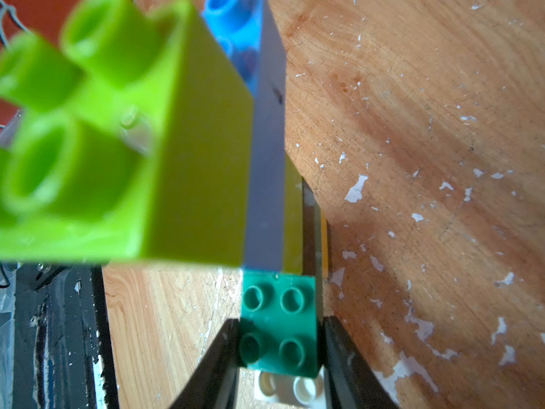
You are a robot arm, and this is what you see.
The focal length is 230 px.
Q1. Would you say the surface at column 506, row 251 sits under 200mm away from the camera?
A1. Yes

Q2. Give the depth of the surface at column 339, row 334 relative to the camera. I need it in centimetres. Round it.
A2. 8

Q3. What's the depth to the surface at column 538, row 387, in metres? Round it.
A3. 0.09

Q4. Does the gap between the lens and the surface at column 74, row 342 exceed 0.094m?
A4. Yes

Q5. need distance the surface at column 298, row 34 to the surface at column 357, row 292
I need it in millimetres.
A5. 212

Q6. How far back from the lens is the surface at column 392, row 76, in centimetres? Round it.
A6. 16

